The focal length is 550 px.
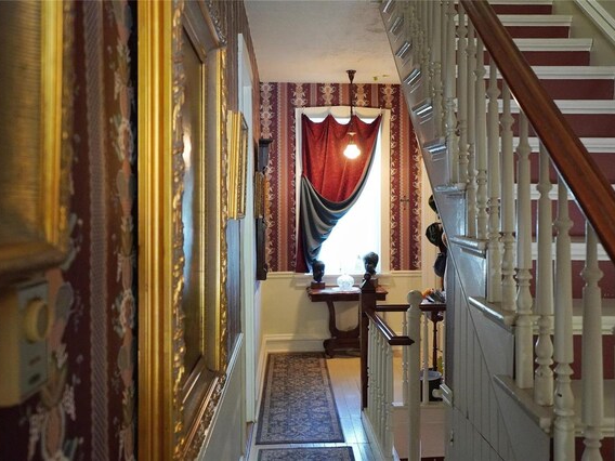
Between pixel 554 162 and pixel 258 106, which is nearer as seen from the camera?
pixel 554 162

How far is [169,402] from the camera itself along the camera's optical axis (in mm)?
956

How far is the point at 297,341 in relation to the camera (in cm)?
615

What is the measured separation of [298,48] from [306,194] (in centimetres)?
178

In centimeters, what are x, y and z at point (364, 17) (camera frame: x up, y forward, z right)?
(151, 392, 41)

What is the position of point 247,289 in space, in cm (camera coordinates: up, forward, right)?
(-40, 372, -40)

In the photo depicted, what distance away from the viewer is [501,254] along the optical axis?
68.2 inches

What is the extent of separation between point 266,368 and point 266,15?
10.7 feet

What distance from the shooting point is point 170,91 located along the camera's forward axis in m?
0.95

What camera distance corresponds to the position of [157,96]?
36.3 inches

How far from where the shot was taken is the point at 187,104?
3.90 ft

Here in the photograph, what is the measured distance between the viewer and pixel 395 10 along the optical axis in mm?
3212

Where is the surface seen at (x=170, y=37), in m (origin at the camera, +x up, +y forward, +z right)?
(0.33, 0.94, -0.23)

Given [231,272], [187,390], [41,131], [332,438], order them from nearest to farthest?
[41,131] → [187,390] → [231,272] → [332,438]

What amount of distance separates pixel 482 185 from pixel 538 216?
0.40m

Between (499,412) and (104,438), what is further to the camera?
(499,412)

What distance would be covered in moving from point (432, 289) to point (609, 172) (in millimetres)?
3384

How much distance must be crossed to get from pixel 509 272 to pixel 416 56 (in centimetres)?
150

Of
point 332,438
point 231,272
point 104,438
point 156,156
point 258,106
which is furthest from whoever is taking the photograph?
point 258,106

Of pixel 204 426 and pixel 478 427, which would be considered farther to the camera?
pixel 478 427

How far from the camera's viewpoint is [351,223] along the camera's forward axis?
635cm

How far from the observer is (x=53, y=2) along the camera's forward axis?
0.54 metres

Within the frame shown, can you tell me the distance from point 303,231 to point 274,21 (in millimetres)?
2581
